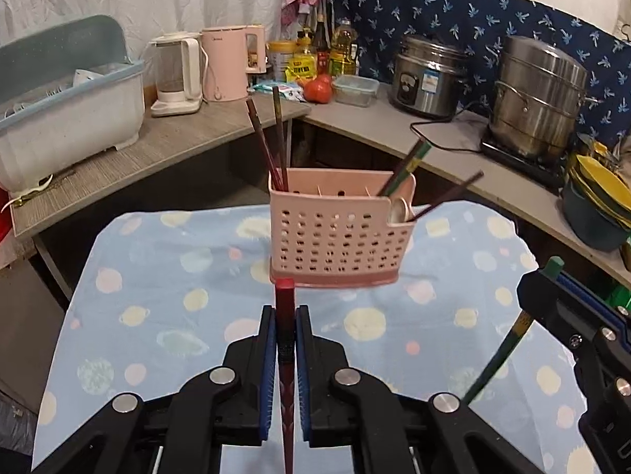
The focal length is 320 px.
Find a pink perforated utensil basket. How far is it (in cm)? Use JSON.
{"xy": [332, 232], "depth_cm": 37.5}
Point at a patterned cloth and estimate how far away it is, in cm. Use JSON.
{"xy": [387, 8], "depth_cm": 104.2}
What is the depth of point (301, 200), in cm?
34.6
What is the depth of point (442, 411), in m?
0.06
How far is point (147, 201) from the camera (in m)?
1.05
